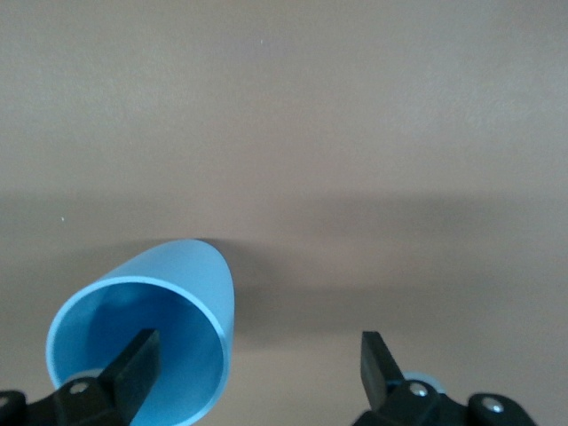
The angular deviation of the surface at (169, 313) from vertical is 13°.
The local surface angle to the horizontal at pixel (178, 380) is 85°.
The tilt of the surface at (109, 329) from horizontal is 89°.
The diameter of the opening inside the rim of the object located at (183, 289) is 7cm.
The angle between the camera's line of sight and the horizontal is 79°.
